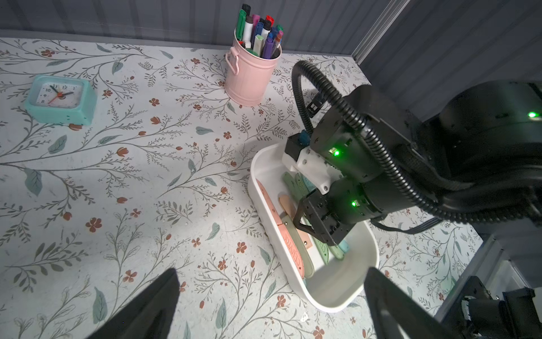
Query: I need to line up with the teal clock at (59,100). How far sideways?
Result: 30.2 centimeters left
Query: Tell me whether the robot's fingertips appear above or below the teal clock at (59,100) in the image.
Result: below
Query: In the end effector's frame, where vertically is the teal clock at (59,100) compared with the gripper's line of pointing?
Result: 4.9 centimeters up
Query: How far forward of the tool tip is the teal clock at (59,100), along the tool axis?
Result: 22.2 centimeters
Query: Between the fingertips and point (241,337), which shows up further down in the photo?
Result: point (241,337)
